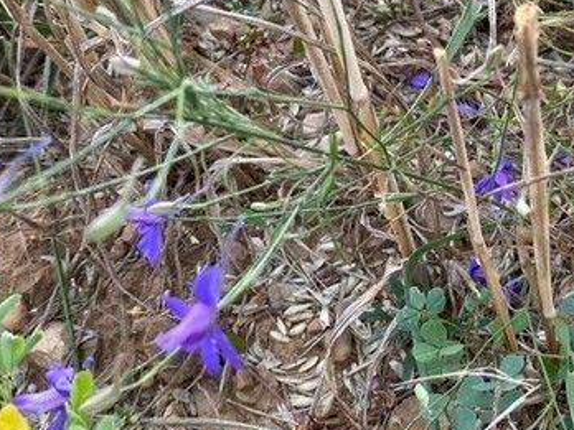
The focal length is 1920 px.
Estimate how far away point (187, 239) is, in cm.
72.3
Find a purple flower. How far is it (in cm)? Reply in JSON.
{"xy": [200, 325], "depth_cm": 53.7}
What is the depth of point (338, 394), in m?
0.681
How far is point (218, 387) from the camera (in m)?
0.698
